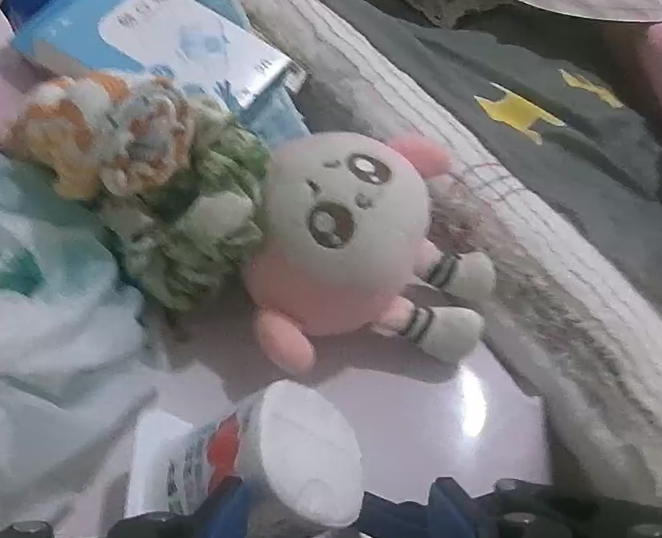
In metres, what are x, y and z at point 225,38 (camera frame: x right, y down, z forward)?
(-0.056, -0.124, 0.299)

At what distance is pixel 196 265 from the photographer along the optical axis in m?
0.263

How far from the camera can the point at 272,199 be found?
0.867 feet

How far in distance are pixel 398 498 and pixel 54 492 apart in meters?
0.151

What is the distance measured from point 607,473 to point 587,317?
0.282 ft

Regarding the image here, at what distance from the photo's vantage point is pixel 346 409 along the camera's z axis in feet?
0.921

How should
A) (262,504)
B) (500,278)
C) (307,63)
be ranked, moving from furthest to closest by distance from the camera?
(307,63)
(500,278)
(262,504)

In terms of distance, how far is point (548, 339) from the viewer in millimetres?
310

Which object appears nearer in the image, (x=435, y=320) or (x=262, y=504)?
(x=262, y=504)

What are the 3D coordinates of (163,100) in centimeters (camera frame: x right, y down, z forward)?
(-6.2, -6.4, 21.1)

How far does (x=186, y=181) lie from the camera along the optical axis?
25.5 centimetres

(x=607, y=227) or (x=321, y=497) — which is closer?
(x=321, y=497)

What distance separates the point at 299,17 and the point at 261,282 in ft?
0.684

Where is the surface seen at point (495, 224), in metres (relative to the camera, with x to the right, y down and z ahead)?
(0.092, -0.026, 0.328)

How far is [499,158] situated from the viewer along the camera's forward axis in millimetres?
367

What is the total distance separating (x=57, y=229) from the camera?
0.735 ft

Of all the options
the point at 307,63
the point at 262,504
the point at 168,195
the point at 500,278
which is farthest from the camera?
the point at 307,63

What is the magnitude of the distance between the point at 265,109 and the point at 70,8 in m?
0.123

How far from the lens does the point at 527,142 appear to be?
1.386ft

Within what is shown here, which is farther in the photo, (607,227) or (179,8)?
(607,227)

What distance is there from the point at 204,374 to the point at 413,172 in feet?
0.461

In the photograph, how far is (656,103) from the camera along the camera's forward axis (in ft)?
1.845

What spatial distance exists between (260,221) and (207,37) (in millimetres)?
112
